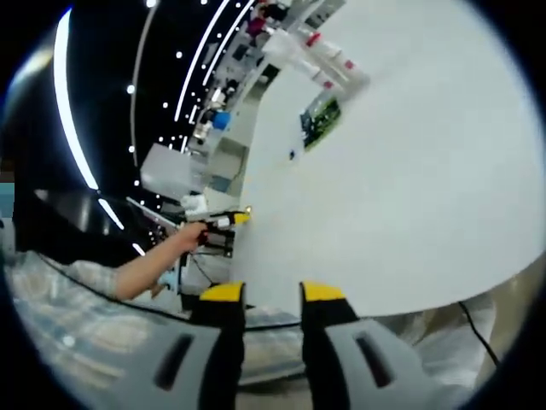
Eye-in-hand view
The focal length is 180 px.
In terms of distance to the camera, which is greater: the spot at pixel (203, 183) or the spot at pixel (283, 280)?
Answer:
The spot at pixel (203, 183).
How far is it from the spot at pixel (283, 280) over to the spot at pixel (341, 207) (centimeters)?
Answer:
16.4 centimetres.
Which is closer: the spot at pixel (353, 285), the spot at pixel (290, 94)?
Answer:
The spot at pixel (353, 285).
The spot at pixel (237, 128) — depth (centimeters)?
Answer:
272.5 centimetres.
Depth estimate for the spot at pixel (341, 207), please. Report lengths in centimeters.
Answer:
23.7 centimetres.
How far does the camera sit from the spot at pixel (235, 201) (centimeters)?
Answer:
219.1 centimetres.
